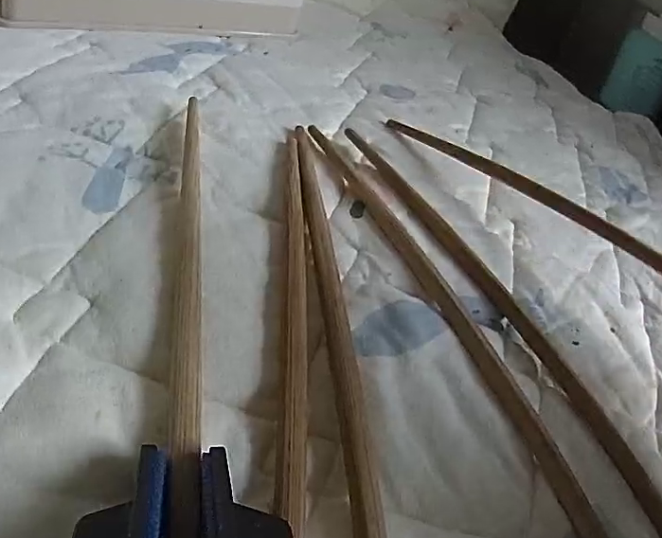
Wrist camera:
farther of point column 262, row 224 and point column 396, row 471: Point column 262, row 224.
farther of point column 238, row 59 and point column 111, row 69: Point column 238, row 59.
farther of point column 302, row 496 and point column 10, row 76: Point column 10, row 76.
point column 285, row 114 observed depth: 27 cm.
